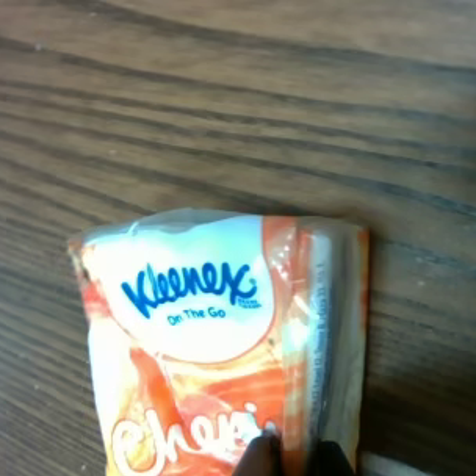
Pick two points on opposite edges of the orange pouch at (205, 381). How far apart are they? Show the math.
True size: about 5.7 cm
Opposite edges: (96, 395), (362, 362)
Size in the image = sqrt((362 - 96)^2 + (395 - 362)^2) = 268 px
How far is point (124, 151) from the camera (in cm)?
11.8
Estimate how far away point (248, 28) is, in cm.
10.0
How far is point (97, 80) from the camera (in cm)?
11.7
